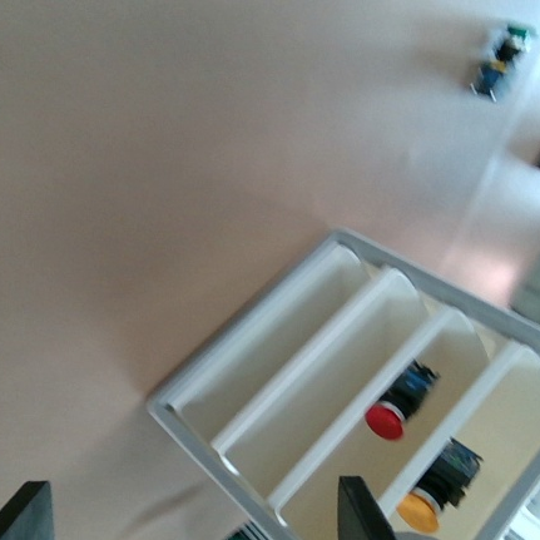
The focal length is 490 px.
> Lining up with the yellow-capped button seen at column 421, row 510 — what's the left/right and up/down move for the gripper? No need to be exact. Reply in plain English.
Getting the TCP in line with the yellow-capped button seen at column 421, row 510 takes 176 mm right and 135 mm down.
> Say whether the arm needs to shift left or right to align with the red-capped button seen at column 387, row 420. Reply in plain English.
To line up with the red-capped button seen at column 387, row 420, the gripper must shift right.
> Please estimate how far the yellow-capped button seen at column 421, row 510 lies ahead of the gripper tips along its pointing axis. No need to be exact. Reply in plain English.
Measured along the approach axis, the fingertips are short of the yellow-capped button seen at column 421, row 510 by 239 mm.
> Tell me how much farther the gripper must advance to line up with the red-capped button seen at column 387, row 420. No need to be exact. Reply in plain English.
Only counting the approach direction, the red-capped button seen at column 387, row 420 is forward of the fingertip plane by 264 mm.
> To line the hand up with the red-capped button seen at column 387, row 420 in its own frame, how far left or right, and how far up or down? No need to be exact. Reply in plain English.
The alignment correction needed for the red-capped button seen at column 387, row 420 in the gripper frame is 152 mm right and 63 mm down.
